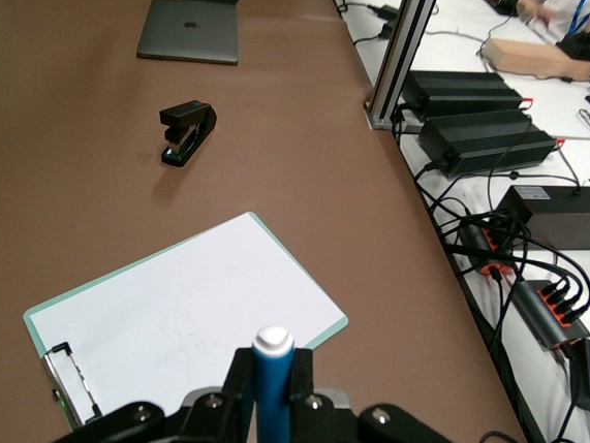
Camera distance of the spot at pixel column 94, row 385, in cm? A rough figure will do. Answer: 40
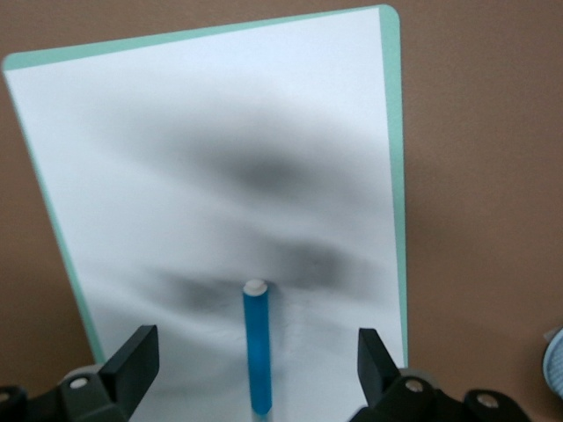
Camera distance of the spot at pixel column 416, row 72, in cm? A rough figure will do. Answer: 19
